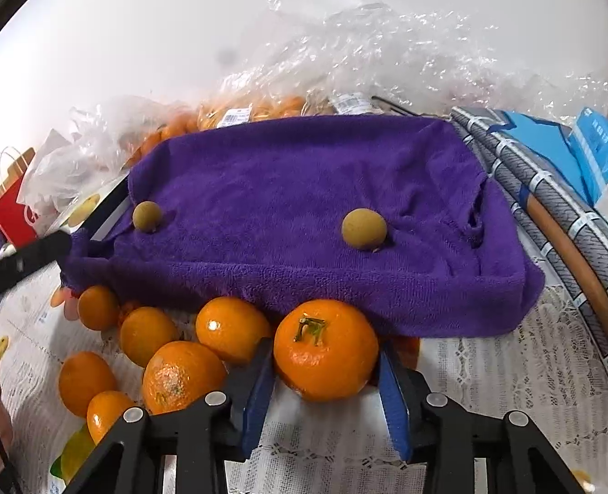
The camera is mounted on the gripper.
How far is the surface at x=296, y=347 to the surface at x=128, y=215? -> 0.235 m.
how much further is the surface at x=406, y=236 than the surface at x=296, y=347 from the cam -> 0.066 m.
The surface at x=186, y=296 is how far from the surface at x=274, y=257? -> 0.059 m.
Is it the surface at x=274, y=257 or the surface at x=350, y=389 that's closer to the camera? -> The surface at x=350, y=389.
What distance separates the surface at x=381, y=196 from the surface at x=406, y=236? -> 0.046 m.
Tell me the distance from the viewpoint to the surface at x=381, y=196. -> 0.196 m.
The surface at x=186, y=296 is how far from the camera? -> 0.137 m.
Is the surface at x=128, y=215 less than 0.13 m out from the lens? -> No.
